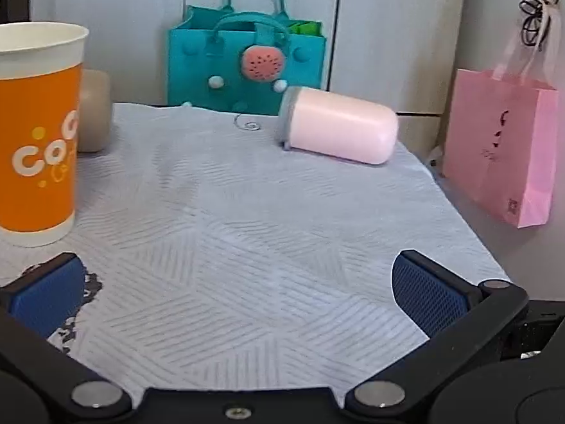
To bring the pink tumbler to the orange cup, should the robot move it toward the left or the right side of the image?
left
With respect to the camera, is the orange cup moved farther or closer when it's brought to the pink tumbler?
farther
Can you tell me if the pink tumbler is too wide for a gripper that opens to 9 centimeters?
no
